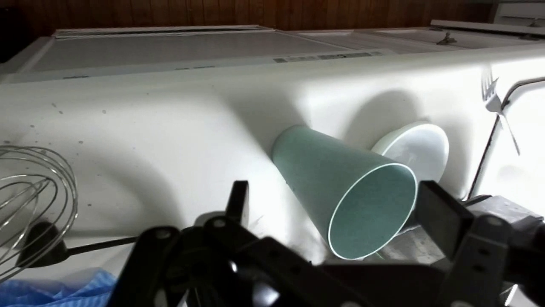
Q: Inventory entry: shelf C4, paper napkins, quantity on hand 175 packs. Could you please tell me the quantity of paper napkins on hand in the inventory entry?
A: The entry lists 175 packs of paper napkins on hand.
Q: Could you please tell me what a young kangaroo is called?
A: A young kangaroo is called a joey.
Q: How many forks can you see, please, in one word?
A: One
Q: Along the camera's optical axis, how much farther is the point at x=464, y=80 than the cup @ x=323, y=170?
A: 7.3 inches
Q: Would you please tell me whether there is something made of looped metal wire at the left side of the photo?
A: Yes, there is a looped metal wire object at the left side.
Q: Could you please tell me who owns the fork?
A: I'm sorry, but the photo can't show who owns the fork.
